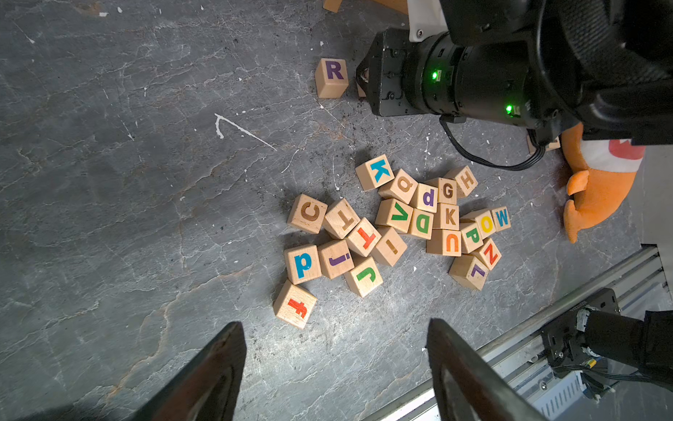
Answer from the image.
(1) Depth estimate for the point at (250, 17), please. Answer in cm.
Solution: 26.6 centimeters.
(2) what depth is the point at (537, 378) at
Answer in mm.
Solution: 373 millimeters.
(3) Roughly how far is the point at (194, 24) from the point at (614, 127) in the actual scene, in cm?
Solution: 34.5 centimeters.
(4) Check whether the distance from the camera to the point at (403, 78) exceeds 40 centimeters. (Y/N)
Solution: N.
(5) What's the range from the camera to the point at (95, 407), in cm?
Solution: 20.1 centimeters.
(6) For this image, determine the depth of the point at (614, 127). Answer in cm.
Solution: 12.1 centimeters.
